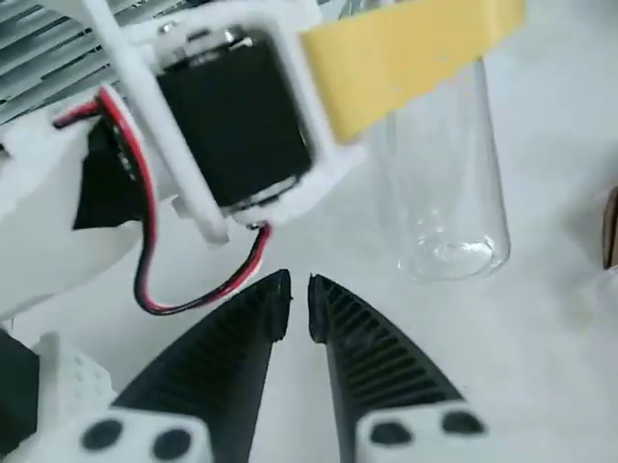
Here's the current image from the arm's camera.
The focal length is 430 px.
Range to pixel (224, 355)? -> 9.9 centimetres.
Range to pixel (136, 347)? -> 28.8 centimetres.
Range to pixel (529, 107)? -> 36.9 centimetres.
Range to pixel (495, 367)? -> 20.5 centimetres.
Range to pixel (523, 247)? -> 25.3 centimetres.
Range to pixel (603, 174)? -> 29.0 centimetres.
